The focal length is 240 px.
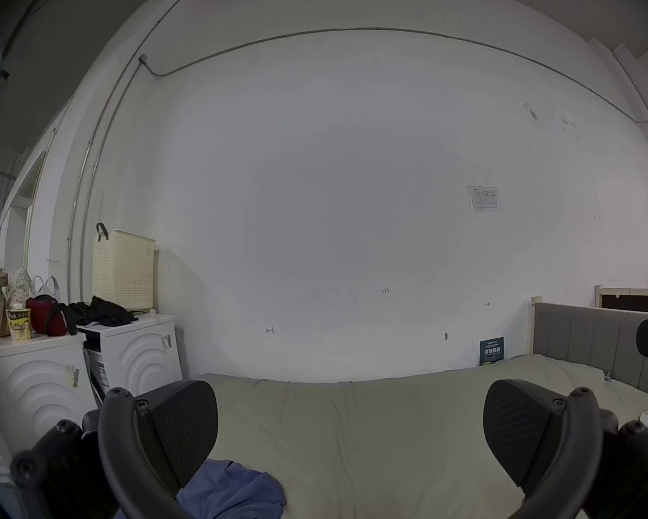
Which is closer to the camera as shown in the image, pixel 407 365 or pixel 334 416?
pixel 334 416

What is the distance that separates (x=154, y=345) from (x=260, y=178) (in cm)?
113.6

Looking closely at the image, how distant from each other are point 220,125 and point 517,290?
2.299 meters

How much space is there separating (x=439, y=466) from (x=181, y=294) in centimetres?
159.6

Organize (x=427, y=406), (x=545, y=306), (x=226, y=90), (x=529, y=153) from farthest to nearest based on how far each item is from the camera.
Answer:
(x=226, y=90), (x=529, y=153), (x=545, y=306), (x=427, y=406)

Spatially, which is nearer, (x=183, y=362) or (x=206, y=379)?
(x=206, y=379)

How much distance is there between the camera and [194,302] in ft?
4.467

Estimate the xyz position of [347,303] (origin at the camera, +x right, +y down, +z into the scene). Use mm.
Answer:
(123, 231, 1236)

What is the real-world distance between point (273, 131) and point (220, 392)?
1545mm

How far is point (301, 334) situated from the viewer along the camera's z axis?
124.8cm

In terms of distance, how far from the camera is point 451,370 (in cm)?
110.8

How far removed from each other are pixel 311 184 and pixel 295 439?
1234 mm

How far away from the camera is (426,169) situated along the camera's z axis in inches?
49.68

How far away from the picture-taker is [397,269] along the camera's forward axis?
1.225 m

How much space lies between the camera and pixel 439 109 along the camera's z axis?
129.4cm

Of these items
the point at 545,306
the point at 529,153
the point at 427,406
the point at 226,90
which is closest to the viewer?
the point at 427,406

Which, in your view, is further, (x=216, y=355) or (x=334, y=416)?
(x=216, y=355)

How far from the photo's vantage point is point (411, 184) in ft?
4.145

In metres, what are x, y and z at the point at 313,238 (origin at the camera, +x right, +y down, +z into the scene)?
(-0.057, -0.115, 1.298)

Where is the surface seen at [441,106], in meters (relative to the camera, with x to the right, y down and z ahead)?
(0.783, -1.084, 1.294)

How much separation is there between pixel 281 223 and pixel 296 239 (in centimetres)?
13.1

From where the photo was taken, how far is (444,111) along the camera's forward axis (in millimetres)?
1288

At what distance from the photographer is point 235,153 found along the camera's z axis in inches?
56.20
